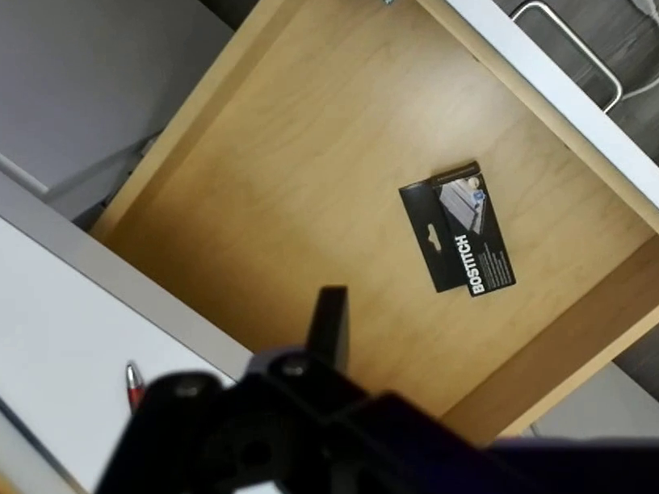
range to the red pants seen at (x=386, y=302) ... Not in this picture
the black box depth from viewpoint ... 50.0 cm
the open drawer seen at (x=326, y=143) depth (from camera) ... 50.6 cm
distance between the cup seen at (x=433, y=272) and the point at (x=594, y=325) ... No cup in view
